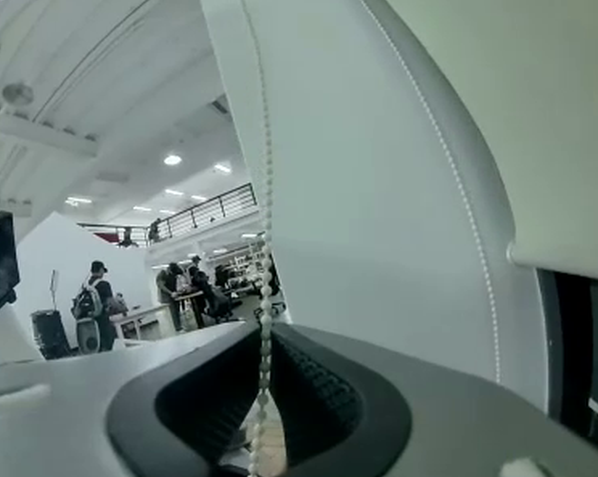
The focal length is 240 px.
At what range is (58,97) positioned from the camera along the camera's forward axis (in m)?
1.10

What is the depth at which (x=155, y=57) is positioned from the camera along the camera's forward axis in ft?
3.96

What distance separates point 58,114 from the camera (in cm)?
124.0

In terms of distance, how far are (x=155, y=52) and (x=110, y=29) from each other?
343mm

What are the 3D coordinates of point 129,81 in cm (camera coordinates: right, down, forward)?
(-124.0, -114.4, 130.3)

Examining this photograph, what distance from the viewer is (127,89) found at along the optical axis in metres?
1.36

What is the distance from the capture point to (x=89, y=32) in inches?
31.94

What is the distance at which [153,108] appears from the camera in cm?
160.0

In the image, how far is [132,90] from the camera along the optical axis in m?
1.40

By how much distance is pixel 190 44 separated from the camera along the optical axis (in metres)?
1.22

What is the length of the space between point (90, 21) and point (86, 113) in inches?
34.39

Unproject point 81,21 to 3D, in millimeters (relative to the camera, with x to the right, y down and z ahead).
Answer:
(-1219, -1206, 716)

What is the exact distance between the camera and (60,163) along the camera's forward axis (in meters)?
1.64

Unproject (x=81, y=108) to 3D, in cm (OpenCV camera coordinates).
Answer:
(-172.9, -100.3, 131.2)

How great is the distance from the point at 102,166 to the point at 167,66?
4.055 ft
